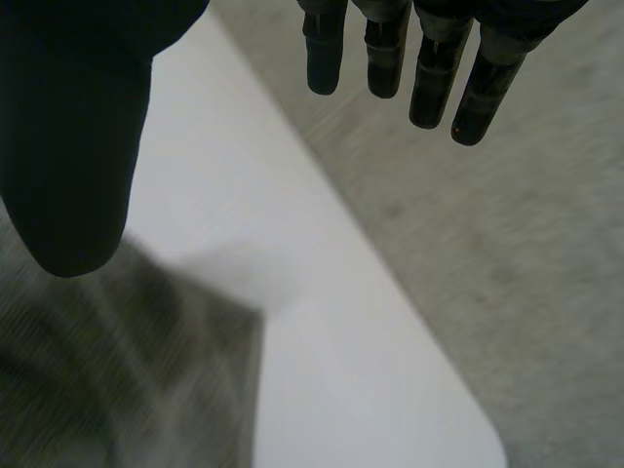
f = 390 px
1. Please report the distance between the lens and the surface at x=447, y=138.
61.3 cm
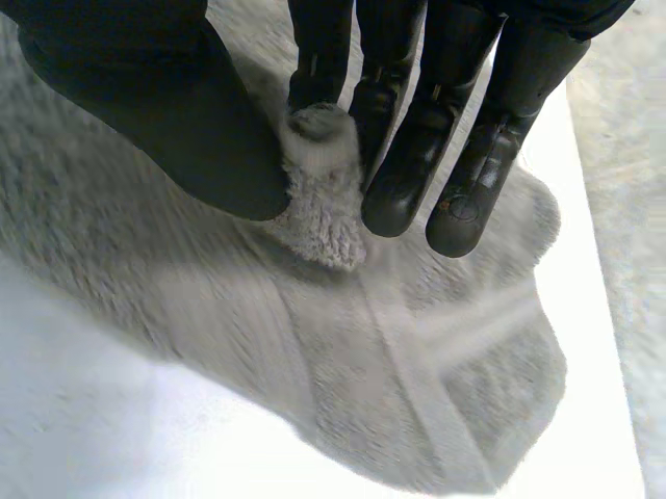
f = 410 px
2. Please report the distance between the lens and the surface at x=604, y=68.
56.1 cm
